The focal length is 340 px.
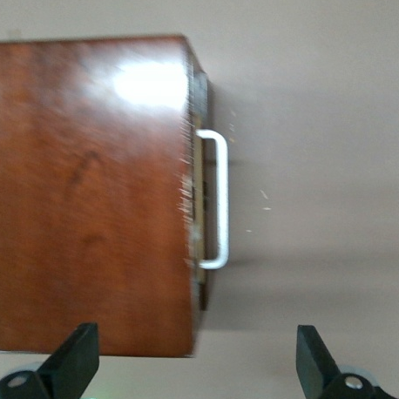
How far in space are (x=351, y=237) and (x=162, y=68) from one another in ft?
1.307

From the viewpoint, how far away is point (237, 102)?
536mm

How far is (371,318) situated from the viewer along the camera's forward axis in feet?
1.804

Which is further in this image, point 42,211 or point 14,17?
point 14,17

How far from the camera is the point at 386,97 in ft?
1.659

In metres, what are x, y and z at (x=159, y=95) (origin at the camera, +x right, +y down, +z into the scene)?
(-0.040, -0.104, 0.342)

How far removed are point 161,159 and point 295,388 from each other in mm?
490

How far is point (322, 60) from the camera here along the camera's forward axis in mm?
512

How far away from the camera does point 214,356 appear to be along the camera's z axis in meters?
0.595

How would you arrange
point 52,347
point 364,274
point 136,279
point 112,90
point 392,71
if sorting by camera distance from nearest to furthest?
point 112,90, point 136,279, point 52,347, point 392,71, point 364,274

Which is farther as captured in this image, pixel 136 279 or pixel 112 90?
pixel 136 279

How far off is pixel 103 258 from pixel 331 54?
442mm

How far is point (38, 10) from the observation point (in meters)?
0.561

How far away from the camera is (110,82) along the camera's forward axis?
0.347 metres

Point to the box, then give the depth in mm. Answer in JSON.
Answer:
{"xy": [69, 193], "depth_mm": 367}

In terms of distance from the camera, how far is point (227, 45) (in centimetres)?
52.7

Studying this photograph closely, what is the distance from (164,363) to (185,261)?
34.2cm

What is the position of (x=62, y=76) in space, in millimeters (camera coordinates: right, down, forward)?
(-139, -125, 352)
